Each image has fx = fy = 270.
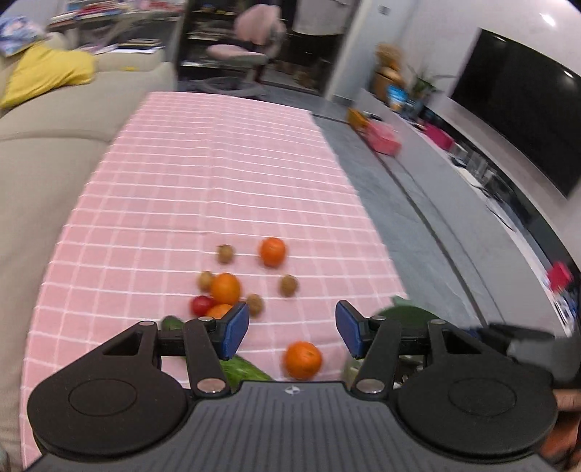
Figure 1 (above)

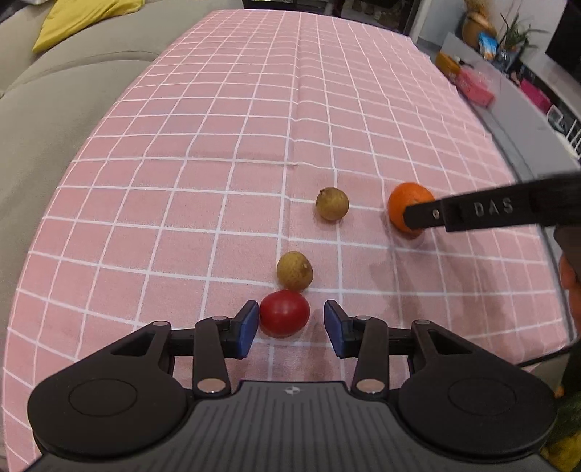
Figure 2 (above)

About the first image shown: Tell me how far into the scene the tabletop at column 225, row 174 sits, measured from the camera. 0.53m
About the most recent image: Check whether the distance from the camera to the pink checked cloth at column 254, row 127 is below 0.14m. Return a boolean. False
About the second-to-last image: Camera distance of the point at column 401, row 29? 2.05m
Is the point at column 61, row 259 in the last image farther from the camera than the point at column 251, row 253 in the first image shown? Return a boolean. False
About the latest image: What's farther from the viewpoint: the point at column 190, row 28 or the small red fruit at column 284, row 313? The point at column 190, row 28
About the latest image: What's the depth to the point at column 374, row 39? 0.52m
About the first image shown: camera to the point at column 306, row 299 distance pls 0.38m
